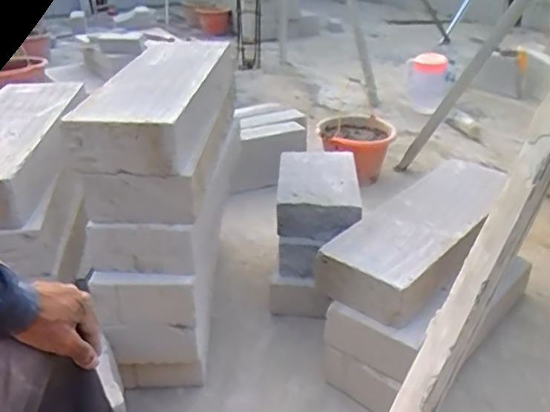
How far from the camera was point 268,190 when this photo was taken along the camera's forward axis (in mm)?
2008

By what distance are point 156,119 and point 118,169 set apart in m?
0.124

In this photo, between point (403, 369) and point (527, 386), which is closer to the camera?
point (403, 369)

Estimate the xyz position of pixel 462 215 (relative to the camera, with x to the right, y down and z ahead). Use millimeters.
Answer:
(433, 21, 1278)

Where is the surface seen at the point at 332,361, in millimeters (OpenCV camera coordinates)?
(125, 339, 1208)

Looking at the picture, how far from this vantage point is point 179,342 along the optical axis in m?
1.107

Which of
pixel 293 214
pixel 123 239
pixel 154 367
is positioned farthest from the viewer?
pixel 293 214

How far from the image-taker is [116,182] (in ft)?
3.309

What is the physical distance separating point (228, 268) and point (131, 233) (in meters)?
0.669

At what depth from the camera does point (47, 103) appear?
4.575ft

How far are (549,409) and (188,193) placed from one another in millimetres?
883

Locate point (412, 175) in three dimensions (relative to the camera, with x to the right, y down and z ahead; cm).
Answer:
(55.0, -12.0, 221.9)

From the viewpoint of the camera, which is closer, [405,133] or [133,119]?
[133,119]

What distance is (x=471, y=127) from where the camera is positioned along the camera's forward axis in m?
2.460

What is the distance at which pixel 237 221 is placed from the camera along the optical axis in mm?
1910

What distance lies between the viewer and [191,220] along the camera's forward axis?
3.410ft

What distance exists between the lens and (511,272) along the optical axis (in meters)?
1.449

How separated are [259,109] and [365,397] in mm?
1401

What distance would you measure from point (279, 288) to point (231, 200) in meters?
0.591

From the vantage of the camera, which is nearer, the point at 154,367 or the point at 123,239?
the point at 123,239

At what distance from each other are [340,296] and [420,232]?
9.22 inches

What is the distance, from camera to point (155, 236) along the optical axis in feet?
3.346

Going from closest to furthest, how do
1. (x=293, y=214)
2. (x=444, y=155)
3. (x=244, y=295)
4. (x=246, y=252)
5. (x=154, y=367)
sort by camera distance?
(x=154, y=367) < (x=293, y=214) < (x=244, y=295) < (x=246, y=252) < (x=444, y=155)
